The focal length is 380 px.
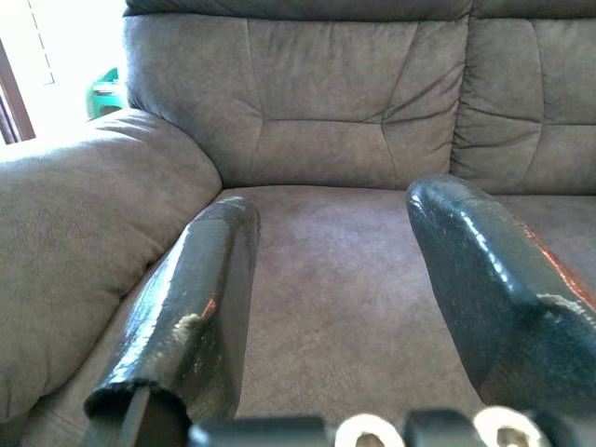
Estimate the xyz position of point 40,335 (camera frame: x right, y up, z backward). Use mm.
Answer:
(-210, -103, -309)

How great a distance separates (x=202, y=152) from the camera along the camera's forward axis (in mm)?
707

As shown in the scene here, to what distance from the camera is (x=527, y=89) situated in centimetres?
66.7

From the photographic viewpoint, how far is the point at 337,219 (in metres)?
0.548

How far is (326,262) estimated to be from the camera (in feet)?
1.460

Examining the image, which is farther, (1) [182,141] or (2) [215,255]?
(1) [182,141]

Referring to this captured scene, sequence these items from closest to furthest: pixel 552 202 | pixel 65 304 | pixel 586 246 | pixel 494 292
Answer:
pixel 494 292 < pixel 65 304 < pixel 586 246 < pixel 552 202

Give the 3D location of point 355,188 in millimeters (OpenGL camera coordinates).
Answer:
(111, 44, -690)

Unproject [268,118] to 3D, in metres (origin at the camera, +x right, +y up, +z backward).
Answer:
(-0.048, 0.173, -0.694)

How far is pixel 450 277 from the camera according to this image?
0.078 m

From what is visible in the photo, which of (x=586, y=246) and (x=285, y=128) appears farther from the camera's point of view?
(x=285, y=128)

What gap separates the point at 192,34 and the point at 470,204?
738 mm

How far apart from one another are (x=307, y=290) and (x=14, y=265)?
0.269 meters

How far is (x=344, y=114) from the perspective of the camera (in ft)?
2.257

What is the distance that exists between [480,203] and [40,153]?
52.9 cm

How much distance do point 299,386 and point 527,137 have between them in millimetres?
617

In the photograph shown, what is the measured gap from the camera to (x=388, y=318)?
369mm

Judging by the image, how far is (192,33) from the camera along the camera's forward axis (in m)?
0.696

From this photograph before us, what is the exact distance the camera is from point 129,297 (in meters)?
0.409

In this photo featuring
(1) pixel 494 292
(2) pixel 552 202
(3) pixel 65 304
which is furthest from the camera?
(2) pixel 552 202

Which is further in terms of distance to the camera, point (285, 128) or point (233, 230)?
point (285, 128)

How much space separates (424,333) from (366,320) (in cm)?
5.5

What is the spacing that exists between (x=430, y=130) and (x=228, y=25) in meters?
0.422
